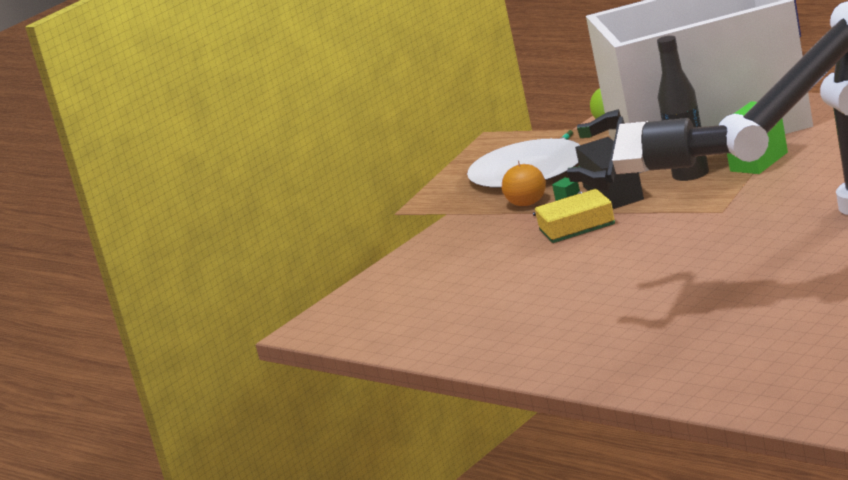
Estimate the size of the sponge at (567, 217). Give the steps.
True span ≈ 11.6 cm
Opposite edges: (539, 226), (611, 204)
Span in the image = √((611 − 539)² + (226 − 204)²) = 75 px
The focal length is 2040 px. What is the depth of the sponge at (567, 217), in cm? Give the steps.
Depth = focal length × true span ÷ span in the image = 2040 × 11.6 ÷ 75 = 315.5 cm
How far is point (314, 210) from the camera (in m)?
3.53
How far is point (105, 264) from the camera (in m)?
3.19
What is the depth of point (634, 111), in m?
3.29
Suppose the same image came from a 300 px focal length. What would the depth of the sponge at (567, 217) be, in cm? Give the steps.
Depth = focal length × true span ÷ span in the image = 300 × 11.6 ÷ 75 = 46.4 cm
